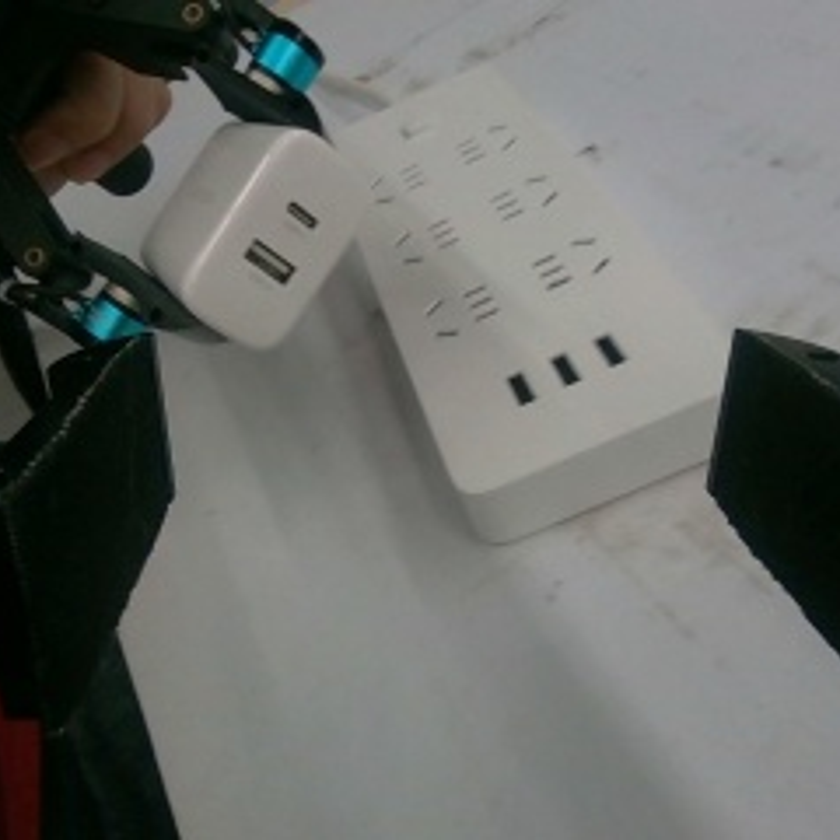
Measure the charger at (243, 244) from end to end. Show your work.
Physical span: about 4.7 cm
Endpoints: (196, 316), (316, 135)
Span in pixels = sqrt((316 - 196)^2 + (316 - 135)^2) = 217 px
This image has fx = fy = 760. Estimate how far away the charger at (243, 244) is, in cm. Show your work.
Distance = focal length * physical span / span in pixels = 760 * 4.7 / 217 = 16.5 cm
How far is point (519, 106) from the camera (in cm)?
31.4
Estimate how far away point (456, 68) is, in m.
0.411
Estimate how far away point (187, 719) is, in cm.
22.9
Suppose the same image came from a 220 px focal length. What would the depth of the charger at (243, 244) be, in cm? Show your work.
Distance = focal length * physical span / span in pixels = 220 * 4.7 / 217 = 4.8 cm
